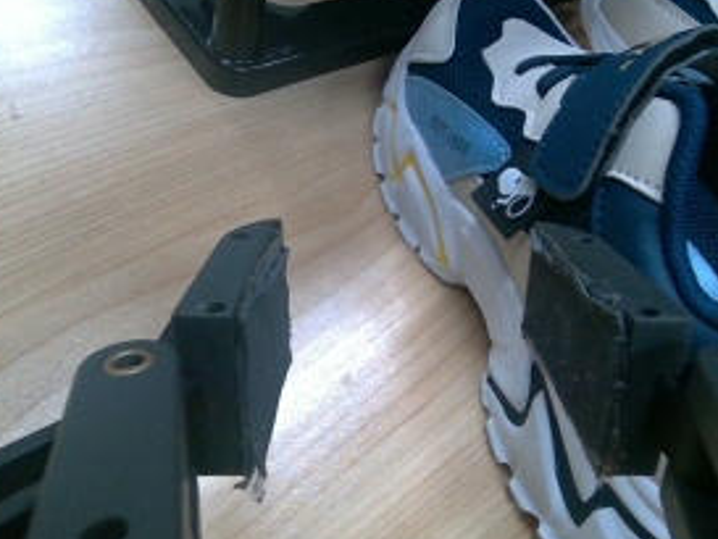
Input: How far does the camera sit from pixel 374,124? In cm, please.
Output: roughly 22.3 cm
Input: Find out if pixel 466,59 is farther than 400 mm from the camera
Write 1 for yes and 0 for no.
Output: 0
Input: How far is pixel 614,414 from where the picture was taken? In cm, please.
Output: roughly 8.0 cm
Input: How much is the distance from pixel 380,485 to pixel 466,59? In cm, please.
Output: roughly 13.8 cm
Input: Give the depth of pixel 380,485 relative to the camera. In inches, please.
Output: roughly 6.1 in
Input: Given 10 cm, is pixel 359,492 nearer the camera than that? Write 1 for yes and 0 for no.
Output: 0
